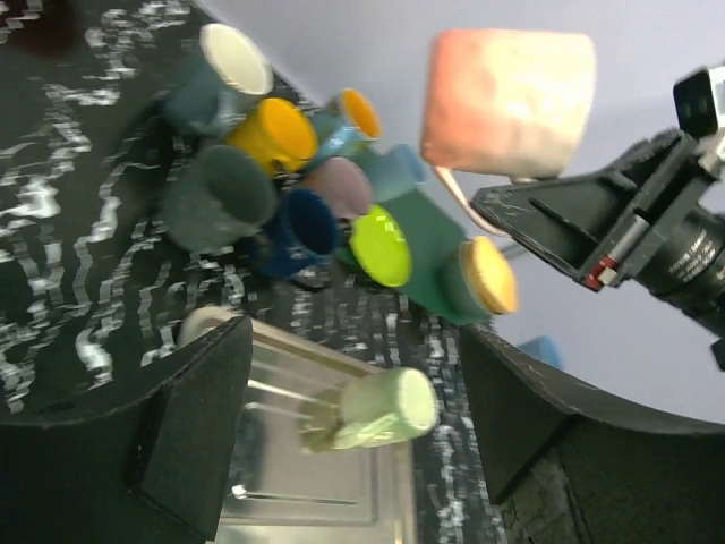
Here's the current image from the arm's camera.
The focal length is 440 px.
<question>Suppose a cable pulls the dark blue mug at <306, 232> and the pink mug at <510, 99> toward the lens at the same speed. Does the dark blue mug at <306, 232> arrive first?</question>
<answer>No.</answer>
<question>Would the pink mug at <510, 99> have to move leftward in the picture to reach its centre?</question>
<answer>Yes.</answer>
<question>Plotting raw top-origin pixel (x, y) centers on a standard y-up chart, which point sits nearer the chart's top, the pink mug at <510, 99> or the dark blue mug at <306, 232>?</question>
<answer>The dark blue mug.</answer>
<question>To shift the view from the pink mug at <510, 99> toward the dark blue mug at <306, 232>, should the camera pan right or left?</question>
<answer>Left.</answer>
